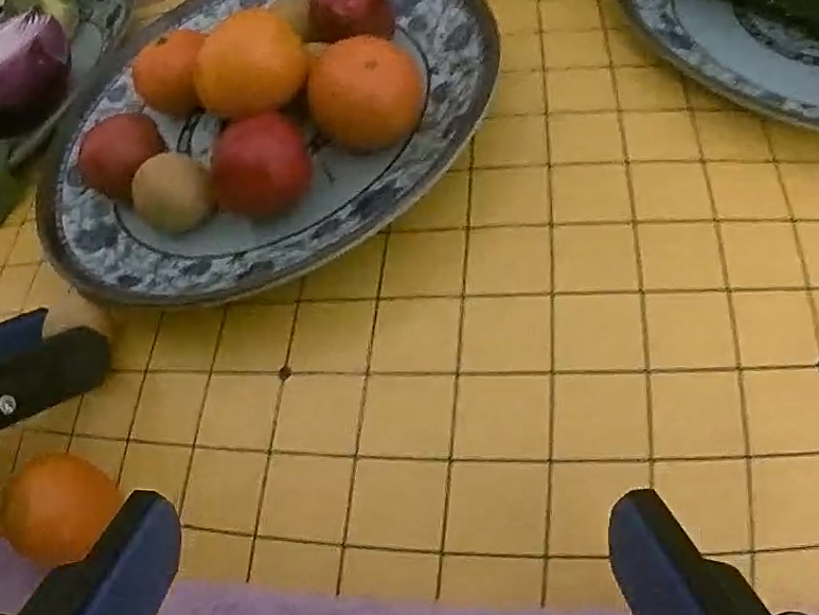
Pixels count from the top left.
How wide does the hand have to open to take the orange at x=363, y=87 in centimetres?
about 3 centimeters
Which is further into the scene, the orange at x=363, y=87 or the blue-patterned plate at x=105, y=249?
the blue-patterned plate
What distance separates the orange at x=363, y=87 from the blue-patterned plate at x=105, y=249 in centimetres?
about 10 centimeters
